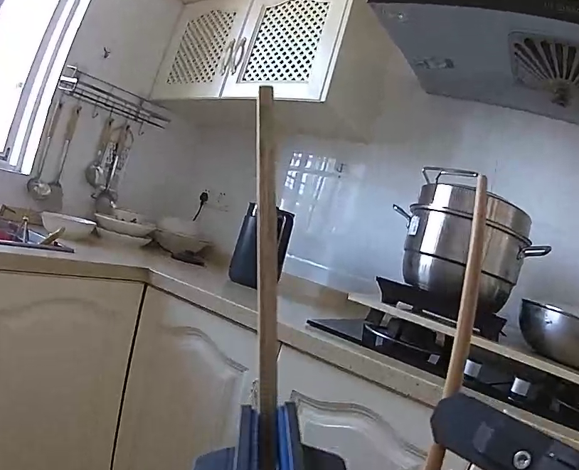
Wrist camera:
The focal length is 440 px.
(1) In the actual world, the surface at (382, 372) is how far from the surface at (521, 294)?
Options: 125.7 cm | 245.1 cm | 64.4 cm | 33.0 cm
Solution: 64.4 cm
(2) Tell me the distance from the camera to the surface at (555, 56).
Options: 84.4 cm | 145.2 cm
Solution: 84.4 cm
(3) Now determine: the surface at (521, 294) or the surface at (35, 358), which is farther from the camera?
Options: the surface at (521, 294) | the surface at (35, 358)
Solution: the surface at (521, 294)
(4) Compute the depth of the surface at (382, 372) in camera coordinates.
Options: 196.5 cm | 68.5 cm | 40.4 cm | 116.0 cm
Solution: 68.5 cm
(5) How far back from the lens is the surface at (97, 469)?
Options: 205.8 cm | 94.8 cm
Solution: 94.8 cm
(6) Check whether the distance from the camera to the surface at (273, 19) exceeds 60 cm.
Options: No | Yes
Solution: Yes
